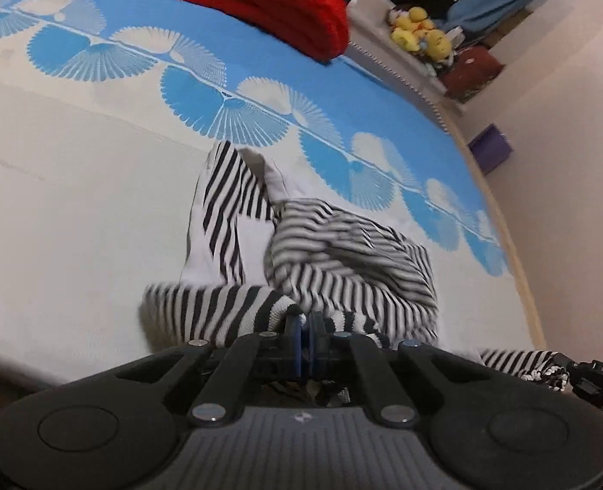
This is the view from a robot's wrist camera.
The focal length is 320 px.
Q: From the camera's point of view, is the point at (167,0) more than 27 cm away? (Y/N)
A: Y
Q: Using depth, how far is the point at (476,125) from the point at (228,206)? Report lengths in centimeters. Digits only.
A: 173.6
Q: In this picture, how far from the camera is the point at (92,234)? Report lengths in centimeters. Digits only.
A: 29.8
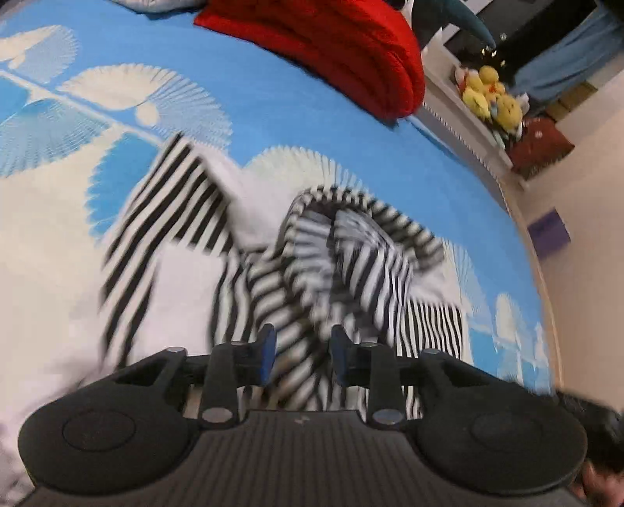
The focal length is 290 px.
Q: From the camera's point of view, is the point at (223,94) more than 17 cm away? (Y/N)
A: Y
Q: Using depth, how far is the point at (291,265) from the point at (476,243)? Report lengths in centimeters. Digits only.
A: 62.6
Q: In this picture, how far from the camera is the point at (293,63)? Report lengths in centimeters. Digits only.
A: 57.7
